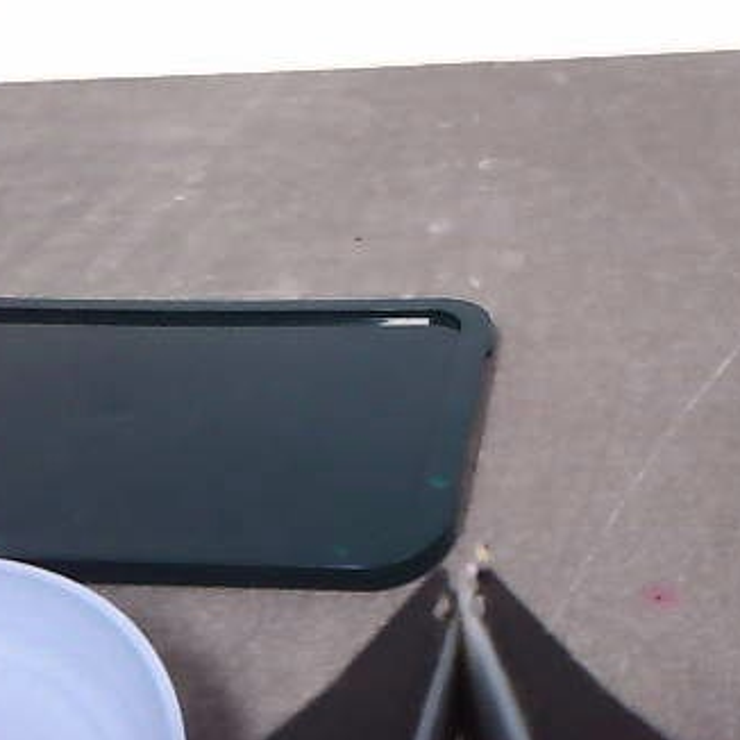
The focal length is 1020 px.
I need to line up with the black tray seen at column 150, row 434. How far sideways?
[a] right by 10.9 cm
[b] left by 10.9 cm
Answer:
b
What's the distance from my viewpoint to the black tray seen at column 150, row 434?
[a] 75.9 cm
[b] 36.0 cm
Answer:
b
